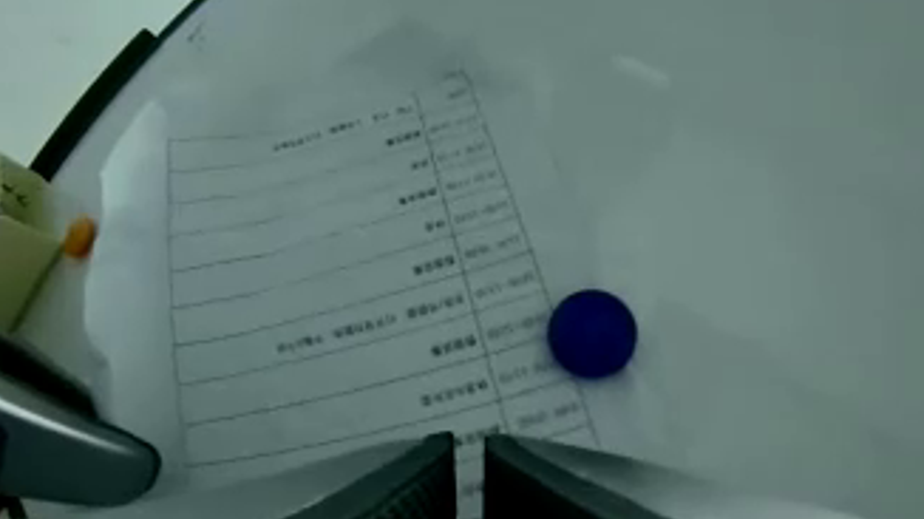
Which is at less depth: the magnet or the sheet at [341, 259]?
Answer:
The magnet.
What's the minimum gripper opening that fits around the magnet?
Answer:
2.8 cm.
